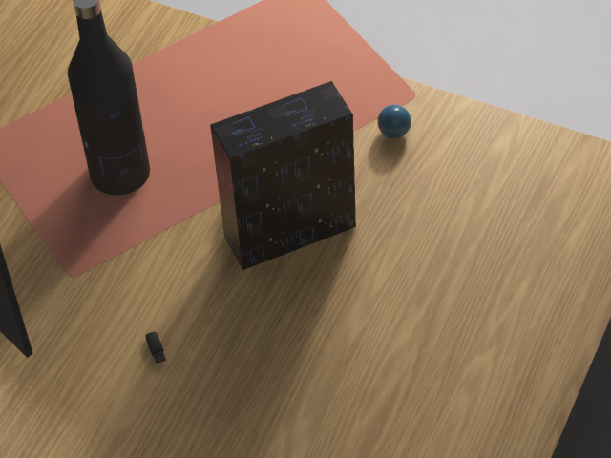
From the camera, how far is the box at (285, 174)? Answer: 1.91 m
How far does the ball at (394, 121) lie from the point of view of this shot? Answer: 2.10 m
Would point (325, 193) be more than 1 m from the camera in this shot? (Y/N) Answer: Y
